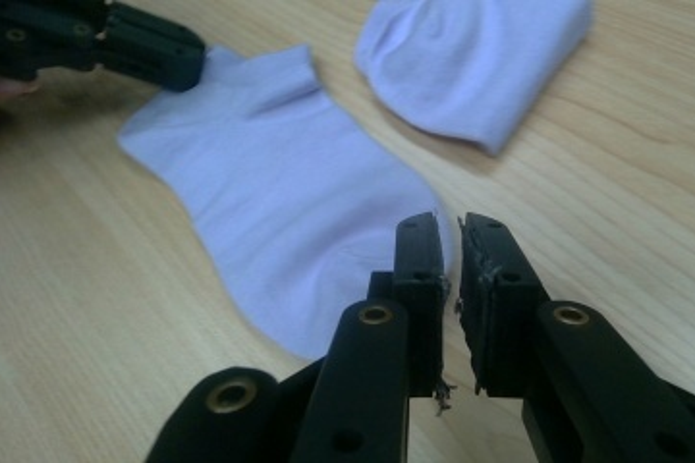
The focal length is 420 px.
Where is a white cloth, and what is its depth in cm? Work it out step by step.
Location: (298, 195)
Endpoints: (207, 248), (360, 131)
Size in the image = sqrt((360 - 207)^2 + (248 - 131)^2) = 193 px
Physical size: about 8.1 cm
Depth = focal length * physical size / size in the image = 420 * 8.1 / 193 = 17.6 cm
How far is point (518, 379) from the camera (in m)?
0.079
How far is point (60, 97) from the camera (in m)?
0.228
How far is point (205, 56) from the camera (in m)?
0.207
